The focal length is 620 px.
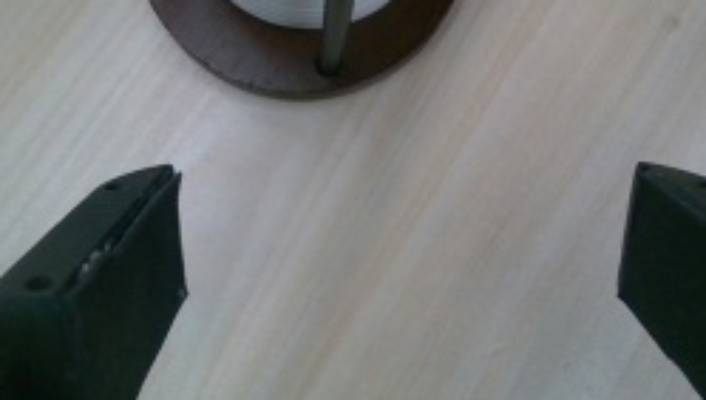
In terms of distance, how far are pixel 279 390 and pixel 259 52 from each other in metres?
0.106

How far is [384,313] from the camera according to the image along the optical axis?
0.199 metres

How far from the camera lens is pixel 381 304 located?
19.9 centimetres

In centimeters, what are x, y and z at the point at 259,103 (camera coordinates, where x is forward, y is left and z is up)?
(20.0, 3.1, 3.2)

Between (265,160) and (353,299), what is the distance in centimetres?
5.3

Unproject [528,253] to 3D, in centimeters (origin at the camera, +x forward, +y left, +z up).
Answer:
(20.3, -5.7, -1.7)

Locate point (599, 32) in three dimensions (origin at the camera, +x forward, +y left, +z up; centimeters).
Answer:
(20.8, -8.4, 5.7)

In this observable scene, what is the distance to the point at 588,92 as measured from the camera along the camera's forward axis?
0.678ft

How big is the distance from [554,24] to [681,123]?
0.055m

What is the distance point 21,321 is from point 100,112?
147 millimetres

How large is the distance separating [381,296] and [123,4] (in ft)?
0.419

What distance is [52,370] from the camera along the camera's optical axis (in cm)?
6.6

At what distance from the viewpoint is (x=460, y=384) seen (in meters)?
0.199

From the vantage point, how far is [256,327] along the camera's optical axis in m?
0.196

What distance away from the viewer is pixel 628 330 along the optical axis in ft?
0.666

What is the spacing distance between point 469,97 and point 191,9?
0.094m

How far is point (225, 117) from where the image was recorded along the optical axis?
19.9 centimetres

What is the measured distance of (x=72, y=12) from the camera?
0.647ft
